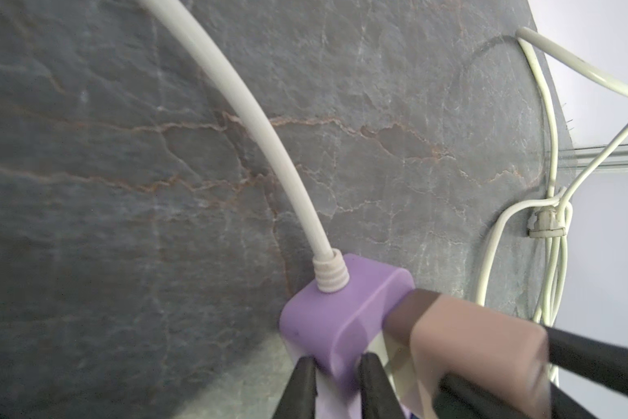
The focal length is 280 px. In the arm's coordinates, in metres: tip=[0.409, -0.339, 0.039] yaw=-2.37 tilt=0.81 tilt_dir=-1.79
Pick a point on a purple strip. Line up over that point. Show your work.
Purple strip: at (338, 313)
Where the gripper would land: (329, 374)
Gap right in the image: about 0.003 m
Gap up in the image: about 0.019 m
Image right, in the arm's axes = (cos(yaw), sin(yaw)) = (cos(-2.37), sin(-2.37)) = (-0.717, -0.697)
Image up, in the arm's axes = (-sin(yaw), cos(yaw)) = (0.697, -0.717)
Move = gap right * image right + gap up * image up = 0.003 * (-0.717, -0.697) + 0.019 * (0.697, -0.717) = (0.011, -0.016) m
New position = tip + move = (0.409, -0.339) + (0.011, -0.016) = (0.420, -0.355) m
Length of the move = sqrt(0.011^2 + (-0.016)^2) = 0.019 m
Lined up before moving (within 0.02 m)? 0.019 < 0.02, so yes
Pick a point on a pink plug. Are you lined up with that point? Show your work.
Pink plug: at (478, 343)
Where the gripper would land: (329, 374)
Gap right in the image: about 0.024 m
Gap up in the image: about 0.017 m
Image right, in the arm's axes = (cos(yaw), sin(yaw)) = (cos(-2.37), sin(-2.37)) = (-0.717, -0.697)
Image up, in the arm's axes = (-sin(yaw), cos(yaw)) = (0.697, -0.717)
Move = gap right * image right + gap up * image up = 0.024 * (-0.717, -0.697) + 0.017 * (0.697, -0.717) = (-0.005, -0.029) m
New position = tip + move = (0.409, -0.339) + (-0.005, -0.029) = (0.404, -0.368) m
Length of the move = sqrt((-0.005)^2 + (-0.029)^2) = 0.029 m
Lined up (within 0.02 m)? 0.029 >= 0.02, so no
